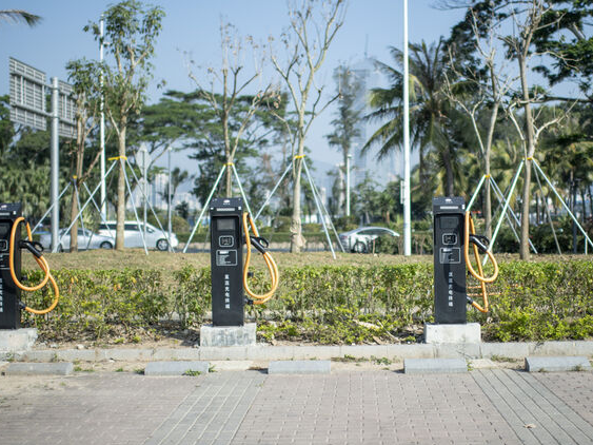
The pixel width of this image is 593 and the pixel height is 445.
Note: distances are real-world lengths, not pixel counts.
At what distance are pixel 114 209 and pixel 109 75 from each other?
108 ft

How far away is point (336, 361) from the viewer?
27.3 feet

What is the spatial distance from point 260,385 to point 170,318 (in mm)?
3041

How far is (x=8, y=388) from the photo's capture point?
7.44 m

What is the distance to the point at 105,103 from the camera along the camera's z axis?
72.5ft

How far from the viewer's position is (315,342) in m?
8.93

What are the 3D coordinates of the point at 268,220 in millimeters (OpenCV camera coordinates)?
(-2076, -111, 54383)

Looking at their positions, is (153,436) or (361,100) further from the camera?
(361,100)

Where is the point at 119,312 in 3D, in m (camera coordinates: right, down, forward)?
(-2.21, 1.14, 9.32)

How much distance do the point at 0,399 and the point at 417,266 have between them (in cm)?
525

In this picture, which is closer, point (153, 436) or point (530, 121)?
point (153, 436)

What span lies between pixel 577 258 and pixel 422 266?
959 centimetres

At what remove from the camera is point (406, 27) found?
21.5 metres

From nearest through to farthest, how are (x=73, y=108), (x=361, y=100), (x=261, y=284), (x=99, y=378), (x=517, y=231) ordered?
(x=99, y=378)
(x=261, y=284)
(x=517, y=231)
(x=73, y=108)
(x=361, y=100)

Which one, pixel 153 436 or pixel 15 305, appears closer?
pixel 153 436

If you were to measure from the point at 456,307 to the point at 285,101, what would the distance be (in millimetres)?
28162

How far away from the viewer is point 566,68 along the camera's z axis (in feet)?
73.5

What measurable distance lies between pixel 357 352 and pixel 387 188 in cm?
5092

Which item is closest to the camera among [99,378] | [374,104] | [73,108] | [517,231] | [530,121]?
[99,378]

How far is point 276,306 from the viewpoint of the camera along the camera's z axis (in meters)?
9.58

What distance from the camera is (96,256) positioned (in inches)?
726

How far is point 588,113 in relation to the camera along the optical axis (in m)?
44.0

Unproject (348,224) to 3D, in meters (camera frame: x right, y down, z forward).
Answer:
(3.21, 0.10, 44.67)
